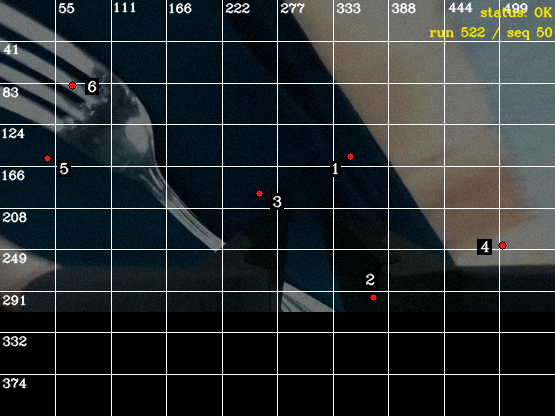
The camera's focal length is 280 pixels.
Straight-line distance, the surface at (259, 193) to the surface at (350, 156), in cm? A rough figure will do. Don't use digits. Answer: four centimetres
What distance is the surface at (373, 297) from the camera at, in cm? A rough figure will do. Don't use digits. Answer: six centimetres
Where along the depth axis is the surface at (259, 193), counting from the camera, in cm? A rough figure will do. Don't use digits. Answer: eleven centimetres
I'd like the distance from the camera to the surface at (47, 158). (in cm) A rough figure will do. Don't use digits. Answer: ten centimetres
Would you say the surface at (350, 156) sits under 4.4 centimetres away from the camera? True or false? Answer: false
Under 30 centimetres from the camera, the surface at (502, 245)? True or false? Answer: true
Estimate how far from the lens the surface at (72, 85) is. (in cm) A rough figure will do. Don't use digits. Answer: nine centimetres
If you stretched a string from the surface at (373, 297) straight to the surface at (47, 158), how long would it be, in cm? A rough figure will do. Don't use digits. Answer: eleven centimetres
